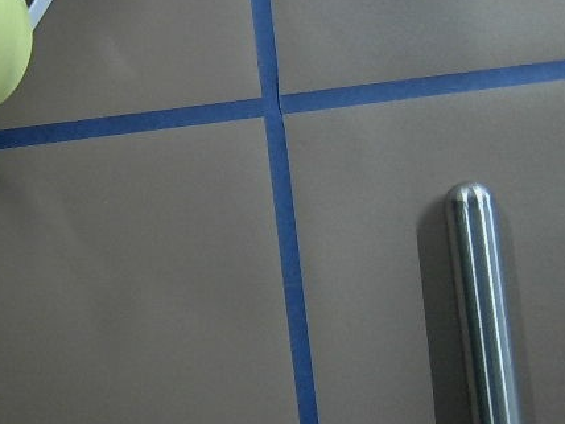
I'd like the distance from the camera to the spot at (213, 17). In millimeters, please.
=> 314
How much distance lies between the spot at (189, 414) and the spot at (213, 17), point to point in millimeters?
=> 206
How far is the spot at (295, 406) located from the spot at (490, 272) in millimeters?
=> 120
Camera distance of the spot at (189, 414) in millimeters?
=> 320
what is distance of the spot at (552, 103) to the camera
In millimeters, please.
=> 324
